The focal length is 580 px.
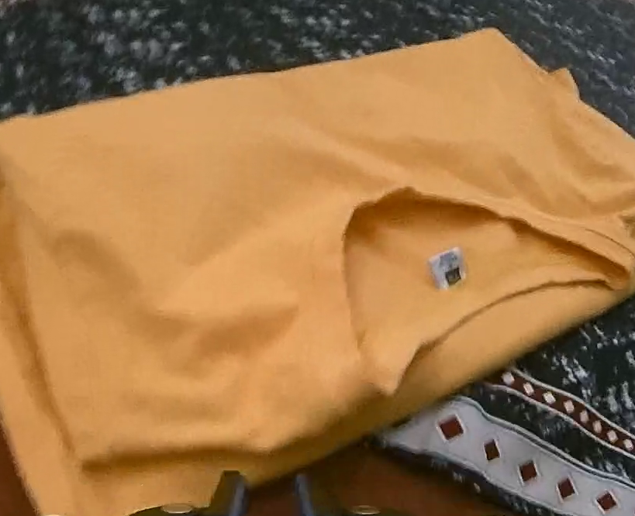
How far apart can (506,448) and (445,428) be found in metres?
0.03

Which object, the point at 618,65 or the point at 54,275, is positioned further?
the point at 618,65

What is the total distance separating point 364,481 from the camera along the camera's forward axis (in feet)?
0.64

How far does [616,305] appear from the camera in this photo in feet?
0.91

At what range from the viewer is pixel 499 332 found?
235 millimetres

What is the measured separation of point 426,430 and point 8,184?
0.620 ft

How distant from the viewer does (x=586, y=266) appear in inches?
10.72

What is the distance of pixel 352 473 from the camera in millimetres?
197

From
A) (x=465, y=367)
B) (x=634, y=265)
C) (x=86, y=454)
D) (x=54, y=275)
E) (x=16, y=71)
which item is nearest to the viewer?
(x=86, y=454)

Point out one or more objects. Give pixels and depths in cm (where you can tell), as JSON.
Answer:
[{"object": "small white label", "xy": [446, 270]}, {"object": "yellow shirt", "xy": [219, 252]}, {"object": "dark patterned cloth", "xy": [219, 21], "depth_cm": 39.3}]

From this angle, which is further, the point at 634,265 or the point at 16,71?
the point at 16,71

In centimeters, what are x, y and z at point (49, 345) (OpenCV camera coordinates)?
(-8.9, 2.7, 17.7)

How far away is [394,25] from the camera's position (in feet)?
1.40

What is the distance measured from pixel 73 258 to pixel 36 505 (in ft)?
0.29

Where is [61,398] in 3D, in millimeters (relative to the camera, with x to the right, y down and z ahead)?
(-79, 42, 163)

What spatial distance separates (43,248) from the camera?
196mm

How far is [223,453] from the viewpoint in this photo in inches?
6.46

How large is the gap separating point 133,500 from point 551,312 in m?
0.19
